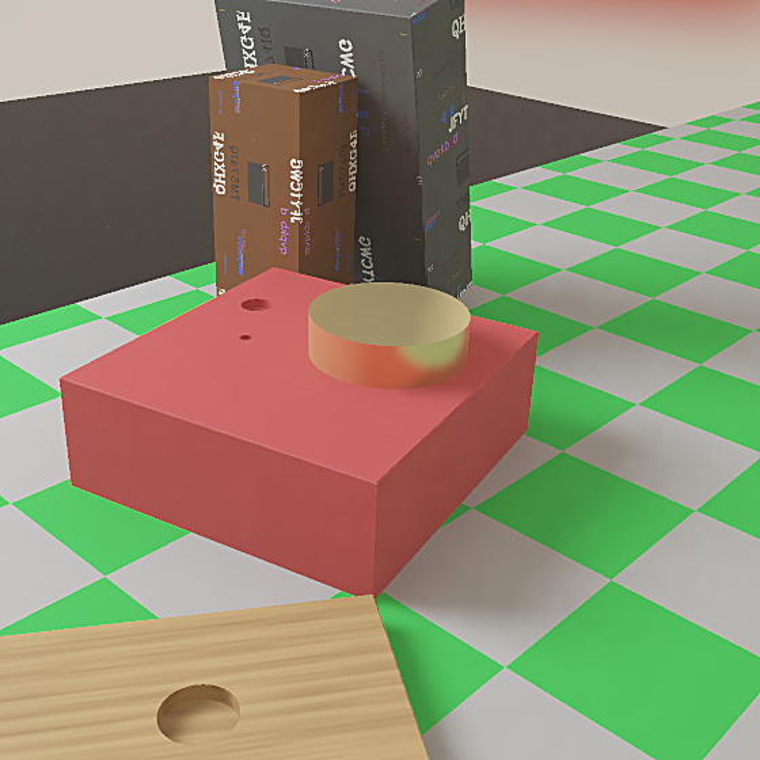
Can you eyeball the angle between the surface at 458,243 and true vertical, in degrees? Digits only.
0
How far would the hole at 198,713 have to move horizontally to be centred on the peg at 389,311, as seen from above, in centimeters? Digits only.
14
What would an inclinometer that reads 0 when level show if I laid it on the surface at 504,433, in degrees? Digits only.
90
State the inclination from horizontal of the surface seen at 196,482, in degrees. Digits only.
90
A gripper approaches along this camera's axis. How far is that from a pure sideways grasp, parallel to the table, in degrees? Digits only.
27
